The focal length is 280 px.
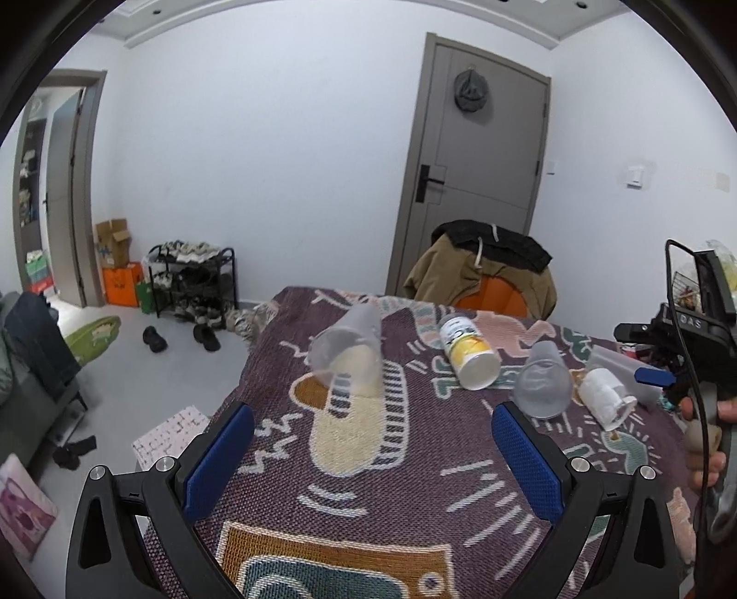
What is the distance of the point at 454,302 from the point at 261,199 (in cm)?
127.9

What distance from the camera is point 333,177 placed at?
1.49 m

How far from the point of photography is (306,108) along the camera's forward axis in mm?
1280

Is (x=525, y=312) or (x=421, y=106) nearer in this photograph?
(x=525, y=312)

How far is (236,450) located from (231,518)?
149 millimetres

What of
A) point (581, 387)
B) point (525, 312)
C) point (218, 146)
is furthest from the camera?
point (218, 146)

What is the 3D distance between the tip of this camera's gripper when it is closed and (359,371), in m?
0.20

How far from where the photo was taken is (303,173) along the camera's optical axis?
1469 millimetres

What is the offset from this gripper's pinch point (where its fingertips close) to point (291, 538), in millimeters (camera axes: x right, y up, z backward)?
(-62, -136, -36)

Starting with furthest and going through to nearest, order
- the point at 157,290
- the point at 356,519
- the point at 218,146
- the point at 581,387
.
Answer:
the point at 157,290 > the point at 218,146 > the point at 581,387 > the point at 356,519

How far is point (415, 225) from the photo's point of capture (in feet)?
5.33

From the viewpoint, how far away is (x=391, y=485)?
0.747 feet

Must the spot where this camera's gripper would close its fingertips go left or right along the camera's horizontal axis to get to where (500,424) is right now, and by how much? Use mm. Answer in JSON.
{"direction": "right", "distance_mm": 53}

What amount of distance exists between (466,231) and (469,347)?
809 millimetres

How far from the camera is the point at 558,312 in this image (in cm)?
129.1

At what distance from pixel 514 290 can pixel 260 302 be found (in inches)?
62.06

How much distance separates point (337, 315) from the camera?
0.47 meters

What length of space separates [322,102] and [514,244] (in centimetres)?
130.6

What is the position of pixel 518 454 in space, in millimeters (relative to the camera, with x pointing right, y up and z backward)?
(53, -48, -83)

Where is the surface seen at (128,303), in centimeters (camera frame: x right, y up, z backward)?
(-196.9, 13.2, -167.1)

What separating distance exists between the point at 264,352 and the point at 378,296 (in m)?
0.24

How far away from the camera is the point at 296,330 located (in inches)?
16.61

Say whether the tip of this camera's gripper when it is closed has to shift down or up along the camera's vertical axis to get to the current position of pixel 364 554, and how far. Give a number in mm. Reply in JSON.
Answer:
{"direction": "down", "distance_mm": 146}

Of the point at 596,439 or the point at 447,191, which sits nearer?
the point at 596,439

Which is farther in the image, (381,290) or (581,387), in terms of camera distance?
(381,290)

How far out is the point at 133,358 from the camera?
49.16 inches

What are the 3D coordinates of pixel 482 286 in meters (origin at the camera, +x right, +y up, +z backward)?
(0.446, 0.135, -1.075)
